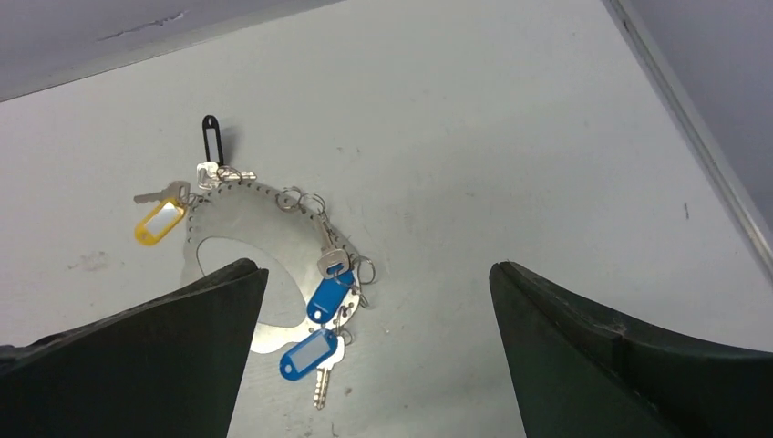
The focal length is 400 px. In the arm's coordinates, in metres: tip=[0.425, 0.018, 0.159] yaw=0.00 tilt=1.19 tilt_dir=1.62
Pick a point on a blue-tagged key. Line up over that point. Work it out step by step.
Blue-tagged key: at (307, 355)
Where the gripper would land: (405, 307)
Error right in the image: about -0.074 m
Error up in the image: about -0.034 m
Image right, in the arm's axes = (cos(yaw), sin(yaw)) = (cos(0.00), sin(0.00)) = (1.000, 0.000)
Image up, in the arm's axes = (-sin(yaw), cos(yaw)) = (0.000, 1.000)
Move = error right * image right + error up * image up = -0.074 * (1.000, 0.000) + (-0.034) * (0.000, 1.000) = (-0.074, -0.034) m
Target = tip + move = (0.425, 0.018) + (-0.074, -0.034) = (0.351, -0.016) m
Length of the move = sqrt((-0.074)^2 + (-0.034)^2) = 0.081 m
Already lined up (within 0.02 m)? 0.081 >= 0.02, so no
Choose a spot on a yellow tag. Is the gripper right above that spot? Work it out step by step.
Yellow tag: at (168, 213)
Where the gripper would land: (405, 307)
Error right in the image: about -0.211 m
Error up in the image: about 0.085 m
Image right, in the arm's axes = (cos(yaw), sin(yaw)) = (cos(0.00), sin(0.00)) = (1.000, 0.000)
Image up, in the arm's axes = (-sin(yaw), cos(yaw)) = (0.000, 1.000)
Move = error right * image right + error up * image up = -0.211 * (1.000, 0.000) + 0.085 * (0.000, 1.000) = (-0.211, 0.085) m
Target = tip + move = (0.425, 0.018) + (-0.211, 0.085) = (0.214, 0.103) m
Length of the move = sqrt((-0.211)^2 + 0.085^2) = 0.227 m
Lined up (within 0.02 m)? 0.227 >= 0.02, so no
